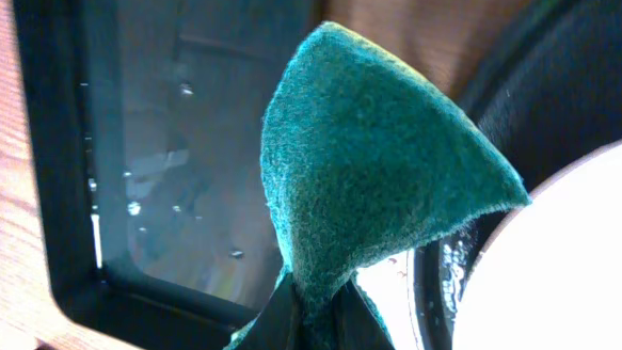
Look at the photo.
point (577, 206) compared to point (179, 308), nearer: point (577, 206)
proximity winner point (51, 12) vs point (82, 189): point (51, 12)
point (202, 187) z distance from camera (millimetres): 232
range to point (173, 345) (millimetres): 235
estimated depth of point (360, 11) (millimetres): 175
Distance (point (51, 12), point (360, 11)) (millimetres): 195
